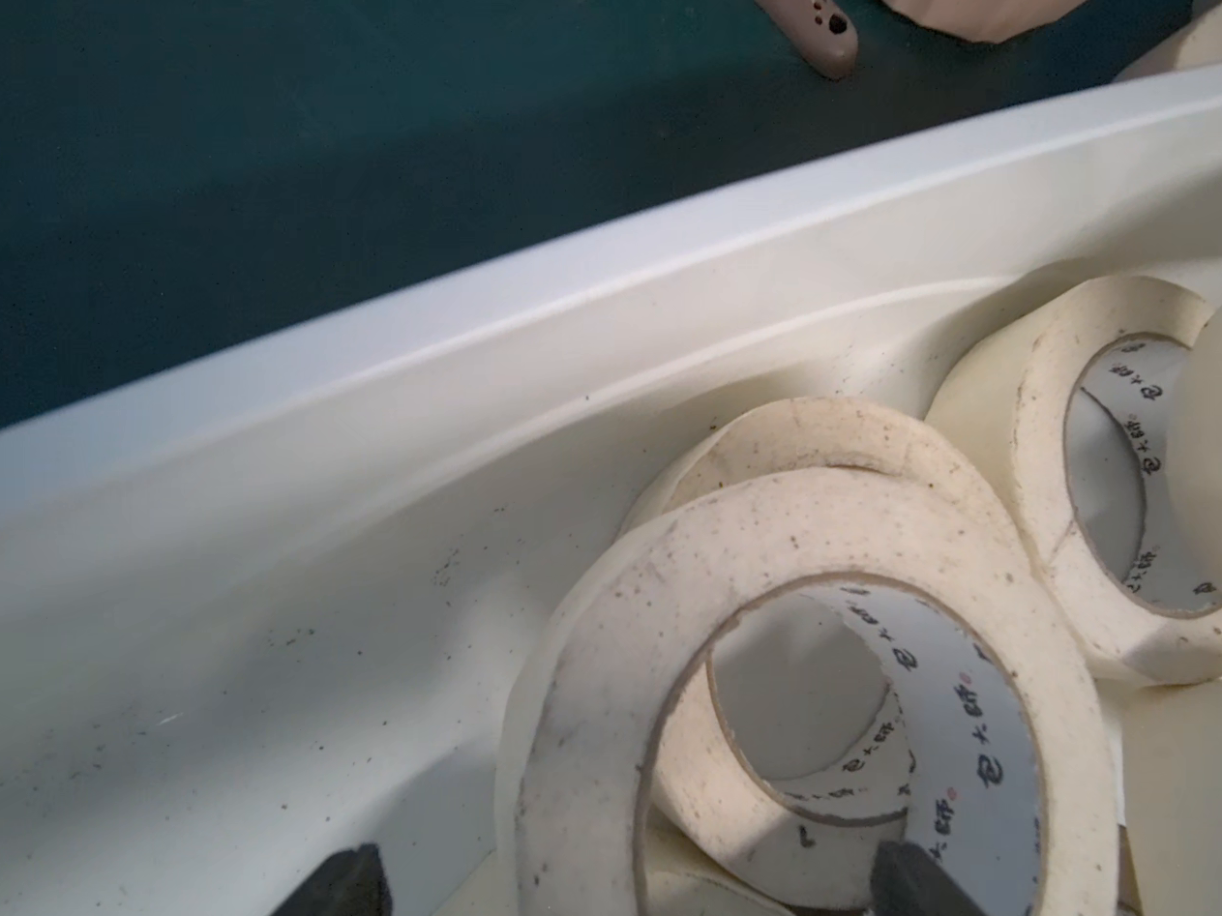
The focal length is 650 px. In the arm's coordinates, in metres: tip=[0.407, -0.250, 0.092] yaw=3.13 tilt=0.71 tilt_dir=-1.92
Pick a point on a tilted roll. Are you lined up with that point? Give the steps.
Tilted roll: at (592, 724)
Spot straight below the gripper: (637, 833)
Error right in the image ≈ -0.007 m
Error up in the image ≈ 0.014 m
Image right, in the arm's axes = (cos(yaw), sin(yaw)) = (cos(3.13), sin(3.13)) = (-1.000, 0.012)
Image up, in the arm's axes = (-sin(yaw), cos(yaw)) = (-0.012, -1.000)
Move = error right × image right + error up × image up = -0.007 × (-1.000, 0.012) + 0.014 × (-0.012, -1.000) = (0.007, -0.014) m
Target = tip + move = (0.407, -0.250) + (0.007, -0.014) = (0.414, -0.264) m
Length of the move = √(0.007² + (-0.014)²) = 0.016 m
Lined up (within 0.02 m)? 0.016 < 0.02, so yes
